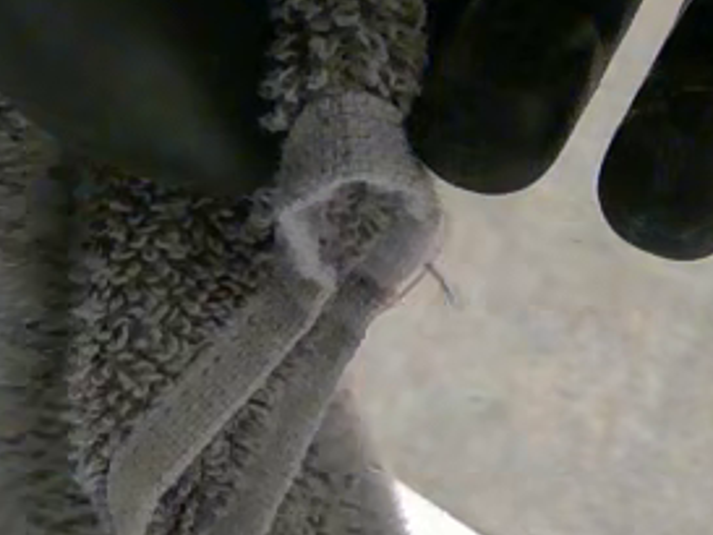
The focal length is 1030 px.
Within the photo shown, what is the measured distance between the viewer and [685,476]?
2.488 feet

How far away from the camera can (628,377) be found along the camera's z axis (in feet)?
2.60

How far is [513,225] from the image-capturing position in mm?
867

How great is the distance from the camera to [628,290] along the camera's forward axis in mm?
798

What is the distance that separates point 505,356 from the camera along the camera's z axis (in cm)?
86.1

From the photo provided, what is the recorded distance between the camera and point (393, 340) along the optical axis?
3.075ft

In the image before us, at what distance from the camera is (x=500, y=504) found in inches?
33.59

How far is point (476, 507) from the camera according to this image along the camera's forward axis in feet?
2.84

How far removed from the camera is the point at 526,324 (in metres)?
0.85
